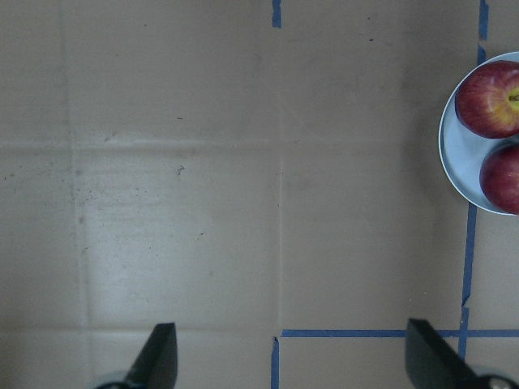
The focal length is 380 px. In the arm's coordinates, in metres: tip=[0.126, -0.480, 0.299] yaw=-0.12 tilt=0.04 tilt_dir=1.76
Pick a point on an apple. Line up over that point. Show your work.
Apple: pixel (487, 96)
Spot straight below the gripper: (276, 227)
Error right in the picture ≈ 0.207 m
Error up in the picture ≈ 0.138 m
Picture right, in the arm's axes = (cos(yaw), sin(yaw)) = (cos(-0.12), sin(-0.12)) = (0.993, -0.120)
Picture up, in the arm's axes = (-sin(yaw), cos(yaw)) = (0.120, 0.993)
Move = error right * picture right + error up * picture up = 0.207 * (0.993, -0.120) + 0.138 * (0.120, 0.993) = (0.222, 0.112) m
Goal = tip + move = (0.126, -0.480) + (0.222, 0.112) = (0.348, -0.368) m
Length of the move = sqrt(0.222^2 + 0.112^2) = 0.249 m
Lined up already (within 0.02 m)? 0.249 >= 0.02, so no
